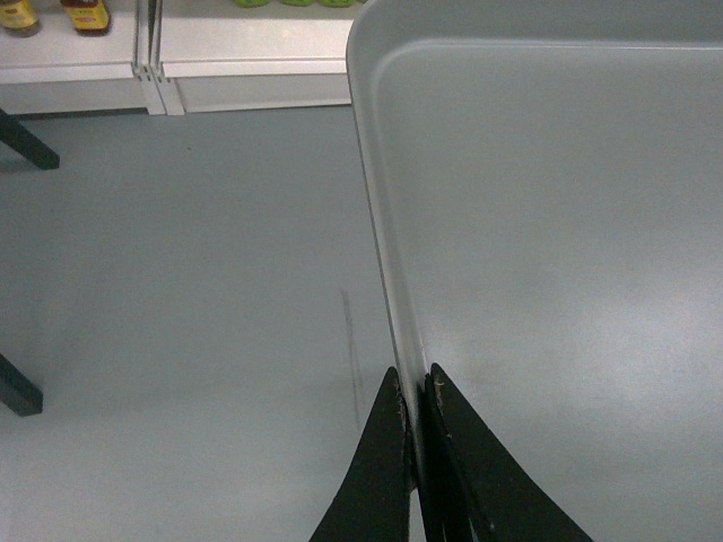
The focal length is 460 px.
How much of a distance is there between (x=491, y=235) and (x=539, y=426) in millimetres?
49

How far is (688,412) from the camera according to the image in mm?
107

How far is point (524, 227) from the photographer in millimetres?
123

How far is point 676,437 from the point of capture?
10.5 cm

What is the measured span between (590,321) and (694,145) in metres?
0.08

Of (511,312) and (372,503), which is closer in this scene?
(372,503)

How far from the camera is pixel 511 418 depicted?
100mm

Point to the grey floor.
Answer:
(192, 295)

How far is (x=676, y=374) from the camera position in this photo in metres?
0.11

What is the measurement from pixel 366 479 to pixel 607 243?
0.10 meters

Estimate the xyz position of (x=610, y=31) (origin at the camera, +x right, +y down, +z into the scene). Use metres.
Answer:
(0.087, -0.089, 0.162)

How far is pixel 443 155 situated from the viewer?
0.427ft

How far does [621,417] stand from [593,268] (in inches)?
1.51

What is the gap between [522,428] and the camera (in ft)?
0.33

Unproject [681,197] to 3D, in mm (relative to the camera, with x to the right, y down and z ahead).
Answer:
(93, -24, 134)

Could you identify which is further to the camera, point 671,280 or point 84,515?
point 84,515

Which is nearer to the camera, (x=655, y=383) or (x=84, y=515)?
(x=655, y=383)

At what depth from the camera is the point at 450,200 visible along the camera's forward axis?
0.12 metres
